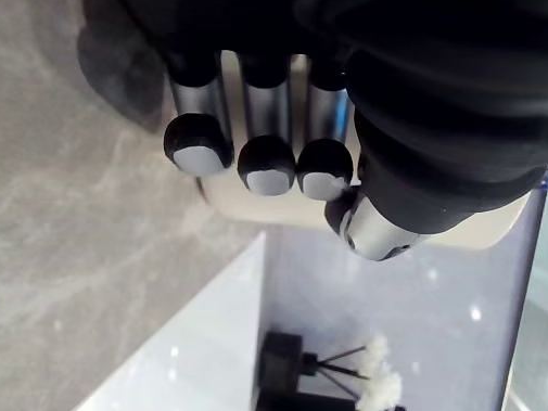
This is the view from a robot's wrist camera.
I need to know if the spot at [478, 159] is closer than 4 inches to the camera. Yep.
How far into the scene is the spot at [380, 201], counting from the camera? 4 inches.
What depth does the camera see the spot at [340, 105] at? 4 inches.
Checking: how far is the spot at [35, 281] from my camera right now? 4 inches.
What depth would a depth sensor at the camera report for the spot at [317, 105]? 4 inches.
